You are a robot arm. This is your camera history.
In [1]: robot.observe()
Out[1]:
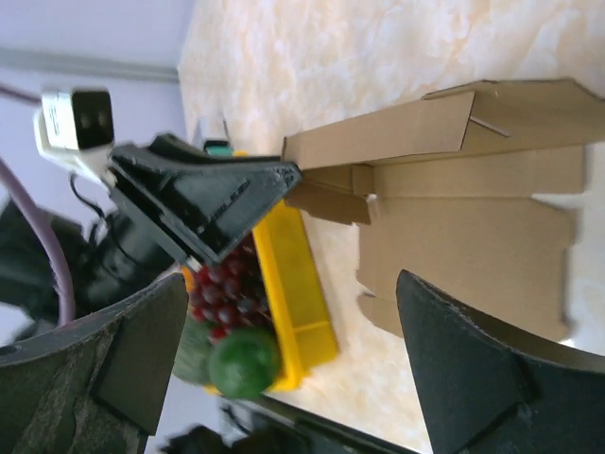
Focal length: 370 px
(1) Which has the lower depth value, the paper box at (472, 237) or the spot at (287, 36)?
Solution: I'd say the paper box at (472, 237).
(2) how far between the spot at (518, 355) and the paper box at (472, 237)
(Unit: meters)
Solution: It comes to 0.17 meters.
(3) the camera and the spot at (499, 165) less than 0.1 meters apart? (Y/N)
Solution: N
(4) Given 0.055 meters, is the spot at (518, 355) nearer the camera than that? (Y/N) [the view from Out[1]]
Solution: N
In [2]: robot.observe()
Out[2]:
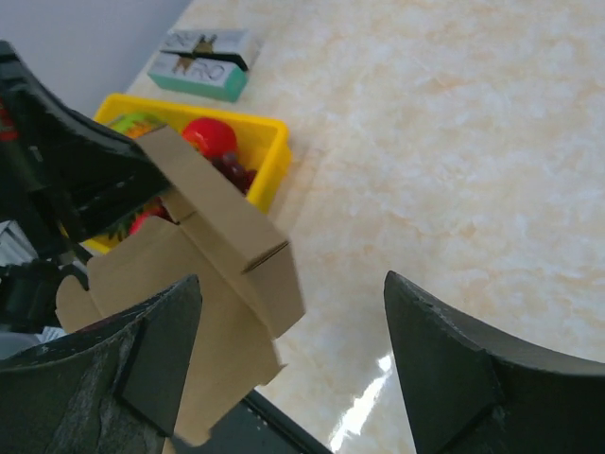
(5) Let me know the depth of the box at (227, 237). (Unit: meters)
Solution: That's 0.17 meters.
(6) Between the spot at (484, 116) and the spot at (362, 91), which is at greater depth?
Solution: I think the spot at (362, 91).
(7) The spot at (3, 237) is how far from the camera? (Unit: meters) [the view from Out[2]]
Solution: 0.69 meters from the camera.
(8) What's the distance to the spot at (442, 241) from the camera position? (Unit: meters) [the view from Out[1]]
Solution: Maybe 0.25 meters.
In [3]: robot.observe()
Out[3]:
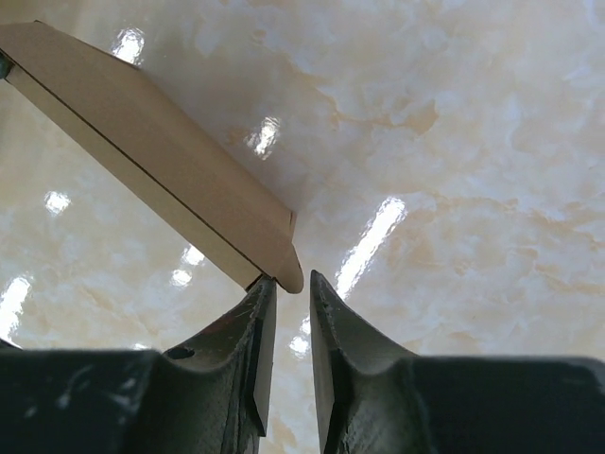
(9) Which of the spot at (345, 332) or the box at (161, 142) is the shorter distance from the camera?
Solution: The spot at (345, 332) is nearer.
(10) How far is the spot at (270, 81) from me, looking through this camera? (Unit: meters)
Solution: The depth is 0.22 meters.
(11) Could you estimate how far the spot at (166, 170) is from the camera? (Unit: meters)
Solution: It's 0.13 meters away.
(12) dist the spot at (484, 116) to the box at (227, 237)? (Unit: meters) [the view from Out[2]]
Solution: Roughly 0.40 meters.
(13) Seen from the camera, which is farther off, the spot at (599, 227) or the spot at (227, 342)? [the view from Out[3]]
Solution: It's the spot at (599, 227).
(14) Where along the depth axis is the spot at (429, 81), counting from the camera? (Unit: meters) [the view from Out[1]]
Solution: Depth: 0.24 meters.
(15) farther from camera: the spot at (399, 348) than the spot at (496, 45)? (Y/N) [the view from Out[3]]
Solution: N
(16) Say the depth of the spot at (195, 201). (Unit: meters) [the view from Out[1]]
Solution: The depth is 0.25 meters.
